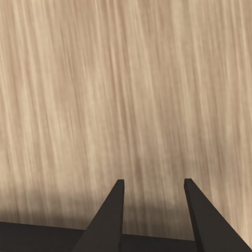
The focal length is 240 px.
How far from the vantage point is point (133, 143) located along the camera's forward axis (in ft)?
0.62

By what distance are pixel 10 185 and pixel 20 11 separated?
139 mm

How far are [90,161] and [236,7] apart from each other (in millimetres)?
164

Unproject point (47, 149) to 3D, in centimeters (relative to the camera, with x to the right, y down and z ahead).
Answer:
(-6.3, 1.9, 19.7)

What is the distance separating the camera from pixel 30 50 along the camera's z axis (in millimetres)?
195

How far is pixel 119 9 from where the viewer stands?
186 mm

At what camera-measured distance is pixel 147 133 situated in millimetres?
189

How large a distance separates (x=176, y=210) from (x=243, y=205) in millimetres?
52

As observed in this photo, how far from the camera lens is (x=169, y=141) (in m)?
0.19

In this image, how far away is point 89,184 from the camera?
19.5 cm

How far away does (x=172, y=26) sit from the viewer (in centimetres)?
18.3

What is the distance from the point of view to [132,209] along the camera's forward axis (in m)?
0.19

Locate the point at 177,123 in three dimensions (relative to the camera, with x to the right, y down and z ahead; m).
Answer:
(0.041, -0.002, 0.186)

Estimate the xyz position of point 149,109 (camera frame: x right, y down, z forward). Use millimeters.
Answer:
(18, -13, 188)

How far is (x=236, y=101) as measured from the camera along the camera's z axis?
0.18 metres

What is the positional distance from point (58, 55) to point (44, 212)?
12.8 centimetres
